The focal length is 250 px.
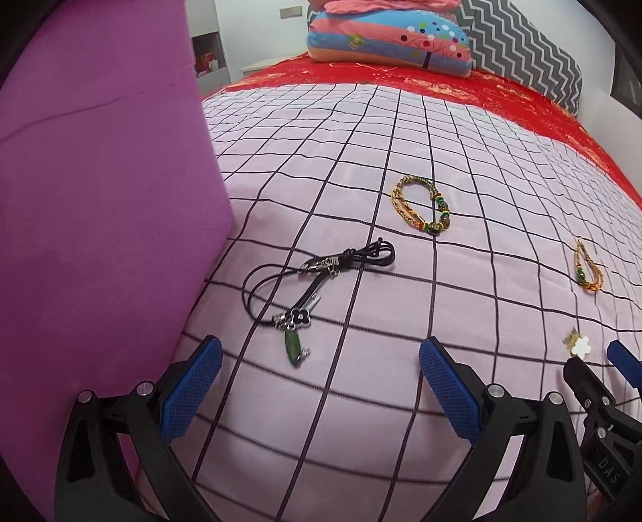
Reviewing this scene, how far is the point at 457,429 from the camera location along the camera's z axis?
0.063 metres

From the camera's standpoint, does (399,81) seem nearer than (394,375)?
No

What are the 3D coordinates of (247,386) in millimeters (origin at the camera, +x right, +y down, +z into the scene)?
(-38, 61, 113)

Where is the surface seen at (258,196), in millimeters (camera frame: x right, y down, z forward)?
(-52, -60, 193)

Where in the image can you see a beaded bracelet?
(421, 204)

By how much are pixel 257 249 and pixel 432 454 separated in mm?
164

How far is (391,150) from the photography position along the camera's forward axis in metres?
0.236

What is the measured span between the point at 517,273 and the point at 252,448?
0.667 ft

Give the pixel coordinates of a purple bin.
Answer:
[100,180]

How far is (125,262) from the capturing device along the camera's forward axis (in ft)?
0.259

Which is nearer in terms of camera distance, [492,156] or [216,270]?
[216,270]

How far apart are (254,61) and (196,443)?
2.284 metres

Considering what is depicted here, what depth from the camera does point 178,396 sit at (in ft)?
0.213

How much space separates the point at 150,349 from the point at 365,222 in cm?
16.0

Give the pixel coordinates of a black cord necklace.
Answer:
[316,281]

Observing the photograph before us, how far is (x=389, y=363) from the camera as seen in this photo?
11.9 centimetres

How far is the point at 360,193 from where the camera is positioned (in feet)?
0.633

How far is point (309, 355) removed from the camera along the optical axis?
0.124 metres

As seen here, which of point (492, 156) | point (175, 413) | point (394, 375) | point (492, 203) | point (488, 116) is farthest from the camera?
point (488, 116)

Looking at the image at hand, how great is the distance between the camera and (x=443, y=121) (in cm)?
30.1
